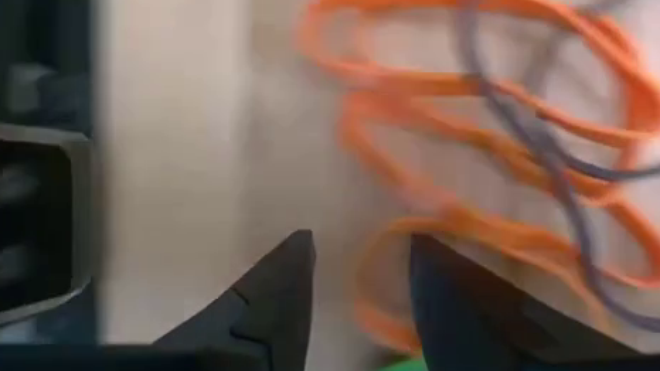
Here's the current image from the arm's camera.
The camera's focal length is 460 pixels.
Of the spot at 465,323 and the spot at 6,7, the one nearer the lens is the spot at 465,323.
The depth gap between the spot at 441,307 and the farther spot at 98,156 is 1.7 inches.
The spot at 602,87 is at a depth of 4.0 inches.
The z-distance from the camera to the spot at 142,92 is 5.0 inches.
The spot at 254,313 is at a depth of 2.6 inches.
